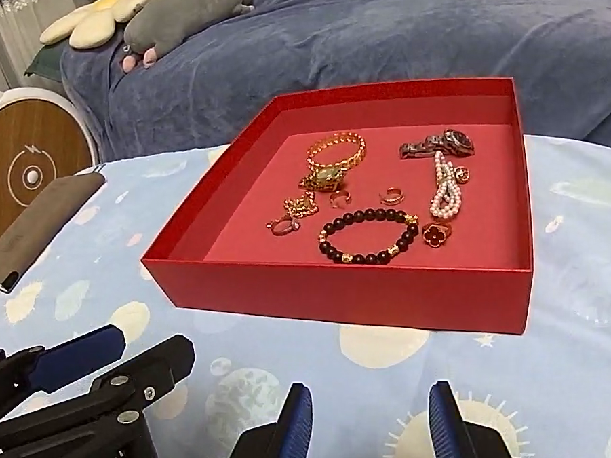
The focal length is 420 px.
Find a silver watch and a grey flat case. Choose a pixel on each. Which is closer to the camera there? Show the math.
Silver watch: at (437, 144), depth: about 33.3 cm
Grey flat case: at (36, 231), depth: about 41.1 cm
Depths: 33.3 < 41.1
Closer to the camera: silver watch
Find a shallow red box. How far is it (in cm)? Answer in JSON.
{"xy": [355, 295], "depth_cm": 22.2}
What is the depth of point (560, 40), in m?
0.591
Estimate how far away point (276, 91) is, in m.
0.821
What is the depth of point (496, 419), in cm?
18.8
